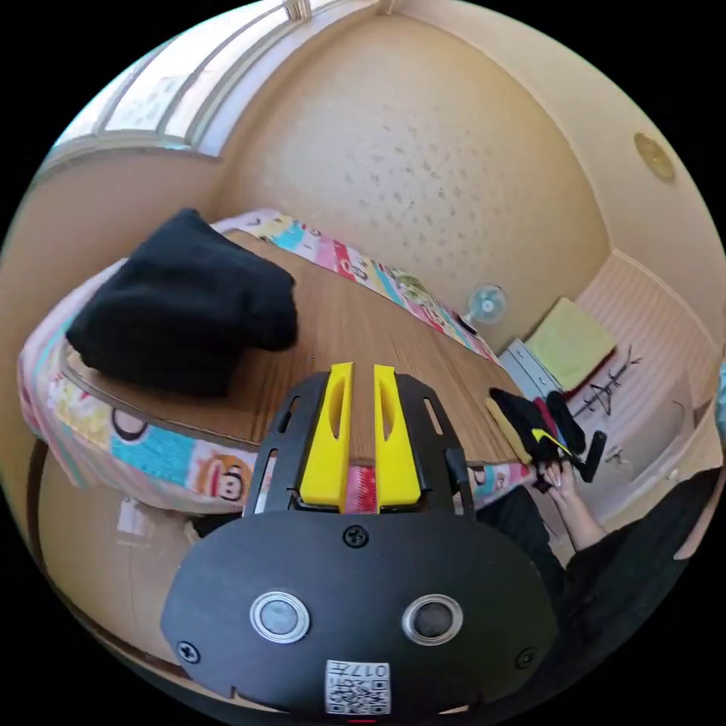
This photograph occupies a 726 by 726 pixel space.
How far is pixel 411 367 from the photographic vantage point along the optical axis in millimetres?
730

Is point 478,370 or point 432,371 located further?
point 478,370

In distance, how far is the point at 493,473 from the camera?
0.562 m

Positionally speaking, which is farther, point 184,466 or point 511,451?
point 511,451

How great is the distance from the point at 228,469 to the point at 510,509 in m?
0.825

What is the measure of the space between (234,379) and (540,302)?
3.091 meters

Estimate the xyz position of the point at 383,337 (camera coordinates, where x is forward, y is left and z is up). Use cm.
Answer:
(77.2, -6.5, 11.9)

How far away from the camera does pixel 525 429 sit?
2.429 feet

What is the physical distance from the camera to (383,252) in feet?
5.501

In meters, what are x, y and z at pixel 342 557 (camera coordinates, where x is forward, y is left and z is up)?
(0.041, 0.006, -0.047)

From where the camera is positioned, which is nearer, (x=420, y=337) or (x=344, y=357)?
(x=344, y=357)

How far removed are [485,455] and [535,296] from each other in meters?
2.473

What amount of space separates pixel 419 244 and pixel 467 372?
125.6 centimetres

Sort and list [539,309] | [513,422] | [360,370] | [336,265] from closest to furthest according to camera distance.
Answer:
[360,370] → [513,422] → [336,265] → [539,309]

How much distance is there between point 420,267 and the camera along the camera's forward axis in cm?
179.3

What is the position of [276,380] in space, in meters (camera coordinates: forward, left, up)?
(0.390, 0.170, -0.020)

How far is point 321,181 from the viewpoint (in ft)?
3.987

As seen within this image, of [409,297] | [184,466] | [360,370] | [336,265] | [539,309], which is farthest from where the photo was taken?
[539,309]

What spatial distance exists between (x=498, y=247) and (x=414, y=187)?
1011 millimetres

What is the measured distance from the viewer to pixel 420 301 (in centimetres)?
155.7

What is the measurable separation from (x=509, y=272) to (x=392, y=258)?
1.297 m

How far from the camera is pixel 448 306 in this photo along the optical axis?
2.076m

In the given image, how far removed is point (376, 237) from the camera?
158.0 centimetres
